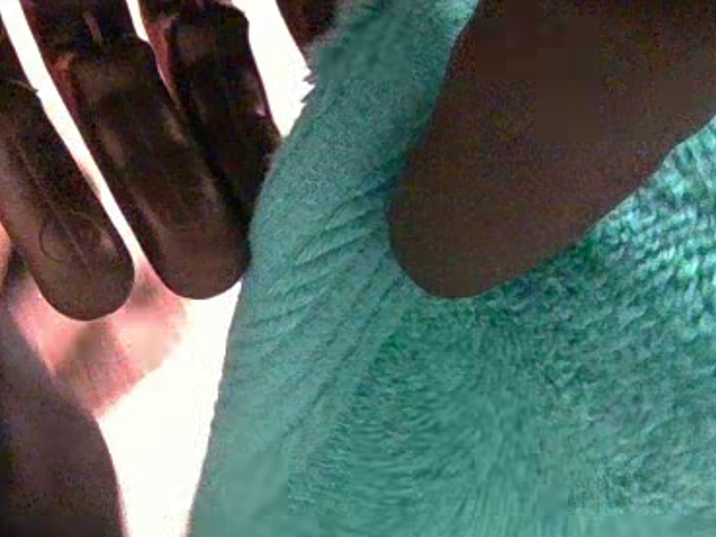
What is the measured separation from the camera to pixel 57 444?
0.596 feet

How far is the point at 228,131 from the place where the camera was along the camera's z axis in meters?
0.125

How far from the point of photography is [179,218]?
0.380ft

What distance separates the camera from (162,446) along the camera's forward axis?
0.840 ft

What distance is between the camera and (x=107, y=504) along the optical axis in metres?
0.176
